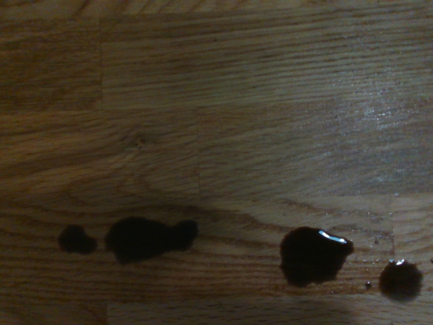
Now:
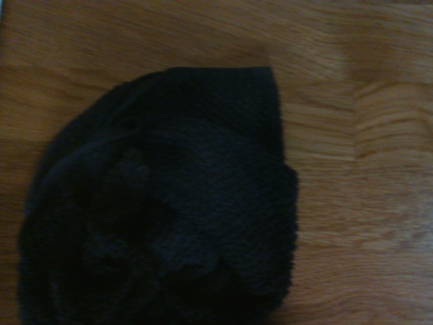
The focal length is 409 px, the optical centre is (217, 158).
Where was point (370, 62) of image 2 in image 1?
out of view
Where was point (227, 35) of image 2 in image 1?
out of view
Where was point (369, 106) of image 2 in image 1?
out of view
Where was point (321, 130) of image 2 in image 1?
out of view
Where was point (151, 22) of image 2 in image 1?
out of view
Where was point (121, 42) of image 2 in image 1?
out of view
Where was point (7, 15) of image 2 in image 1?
out of view
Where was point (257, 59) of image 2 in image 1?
out of view
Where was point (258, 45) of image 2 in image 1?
out of view
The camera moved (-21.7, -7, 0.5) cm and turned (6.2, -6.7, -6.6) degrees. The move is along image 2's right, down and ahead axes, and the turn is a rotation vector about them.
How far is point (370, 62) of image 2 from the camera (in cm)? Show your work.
Same point in image 1: out of view, so can't triangulate
Depth by eye ≈ 25.1 cm
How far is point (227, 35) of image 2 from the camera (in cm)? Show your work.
Same point in image 1: out of view, so can't triangulate
Depth by eye ≈ 25.2 cm
